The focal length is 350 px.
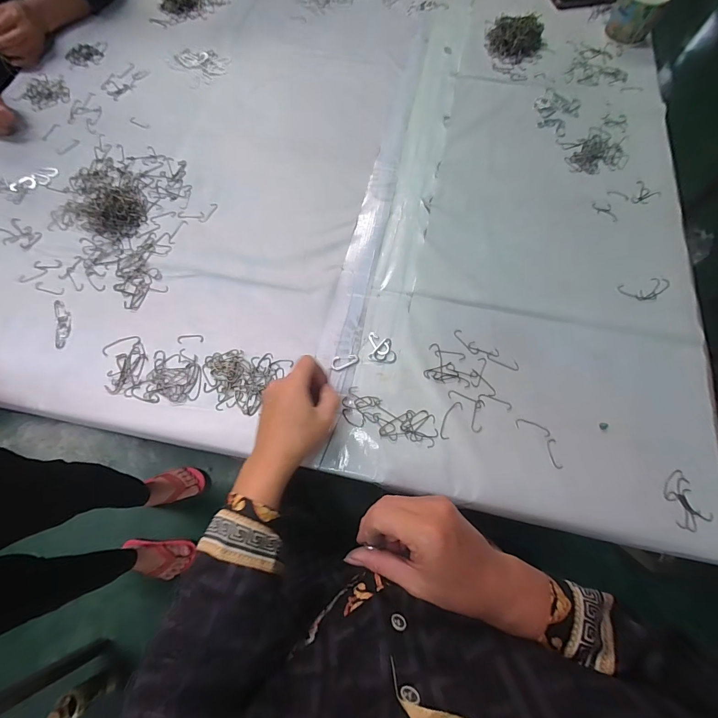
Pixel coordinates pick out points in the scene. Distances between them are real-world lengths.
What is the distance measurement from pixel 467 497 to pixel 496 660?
0.599 feet

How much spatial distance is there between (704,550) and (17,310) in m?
0.922

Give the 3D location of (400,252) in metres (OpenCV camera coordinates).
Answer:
(0.063, -0.160, 0.529)

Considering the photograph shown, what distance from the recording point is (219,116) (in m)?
0.646

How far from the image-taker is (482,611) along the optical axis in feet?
0.796

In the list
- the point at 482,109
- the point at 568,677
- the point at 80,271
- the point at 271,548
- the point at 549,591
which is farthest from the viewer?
the point at 482,109

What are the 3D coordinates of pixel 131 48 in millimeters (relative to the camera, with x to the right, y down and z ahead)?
(-470, -642, 726)

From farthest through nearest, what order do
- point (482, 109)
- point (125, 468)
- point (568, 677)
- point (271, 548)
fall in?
point (125, 468) > point (482, 109) > point (271, 548) > point (568, 677)

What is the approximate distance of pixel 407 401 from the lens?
1.457ft

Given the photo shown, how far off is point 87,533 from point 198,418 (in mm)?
1146

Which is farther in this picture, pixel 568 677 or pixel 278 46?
pixel 278 46

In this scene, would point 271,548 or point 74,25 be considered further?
point 74,25

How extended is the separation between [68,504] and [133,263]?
1.986 ft

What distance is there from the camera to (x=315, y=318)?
0.490 metres

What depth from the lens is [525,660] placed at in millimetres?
220

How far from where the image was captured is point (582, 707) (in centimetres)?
18.8

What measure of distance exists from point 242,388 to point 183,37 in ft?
2.633

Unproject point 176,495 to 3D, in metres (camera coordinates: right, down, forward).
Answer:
(-0.577, 0.434, 1.114)

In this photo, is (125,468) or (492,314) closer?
(492,314)

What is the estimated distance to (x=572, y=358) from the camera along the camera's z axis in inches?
18.11

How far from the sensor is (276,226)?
1.801 feet

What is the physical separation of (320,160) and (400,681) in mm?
675

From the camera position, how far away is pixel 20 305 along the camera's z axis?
50.4 cm
